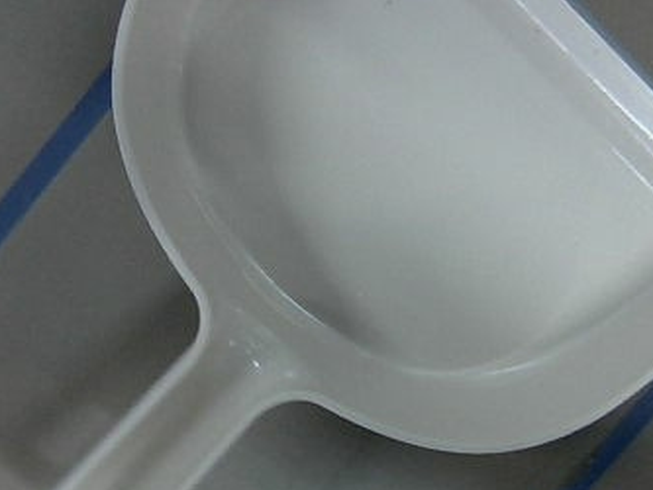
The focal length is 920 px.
Operator: camera to the point at (601, 4) distance pls
Roughly is fine. Spell it out.
Robot: Thirty-four centimetres.
Operator: Could you estimate how far the point at (452, 377) is from the camera? Roughly is fine. Spell it out.
Robot: Thirty-five centimetres.
Operator: The point at (481, 32) — depth? Roughly is fine. Spell it out.
Robot: Thirty-four centimetres.
Operator: The point at (195, 242): less than 20 centimetres from camera? (Y/N)
Robot: N.
Operator: distance from camera to the point at (87, 173)? Roughly is fine. Spell it out.
Robot: Thirty-four centimetres.
